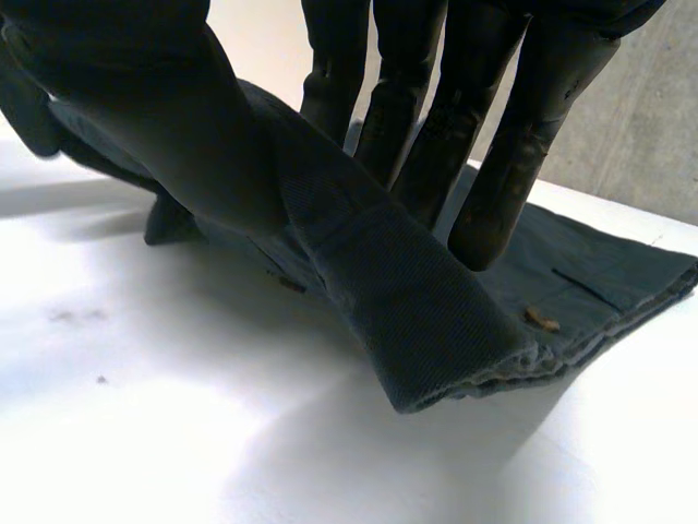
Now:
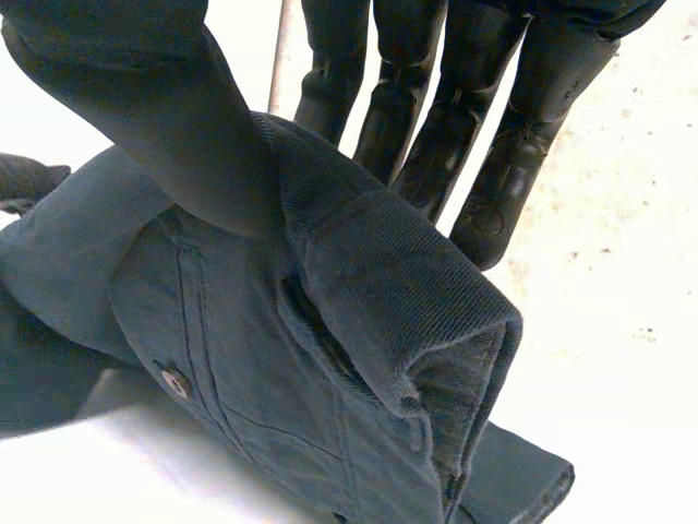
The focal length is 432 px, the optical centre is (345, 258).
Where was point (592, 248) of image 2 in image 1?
out of view
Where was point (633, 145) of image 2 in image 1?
out of view
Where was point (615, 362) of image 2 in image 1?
out of view
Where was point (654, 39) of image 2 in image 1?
out of view
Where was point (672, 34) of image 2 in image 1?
out of view
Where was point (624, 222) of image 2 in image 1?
out of view
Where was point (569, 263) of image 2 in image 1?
out of view
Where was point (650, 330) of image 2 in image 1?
out of view
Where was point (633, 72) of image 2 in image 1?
out of view
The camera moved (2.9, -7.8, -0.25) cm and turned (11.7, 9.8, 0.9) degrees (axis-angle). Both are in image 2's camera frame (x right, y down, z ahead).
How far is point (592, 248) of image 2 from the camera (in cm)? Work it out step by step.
In image 1: out of view, so can't triangulate
Depth by eye ≈ 60.8 cm
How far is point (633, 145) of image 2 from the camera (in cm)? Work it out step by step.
In image 1: out of view, so can't triangulate
Depth by eye ≈ 57.0 cm
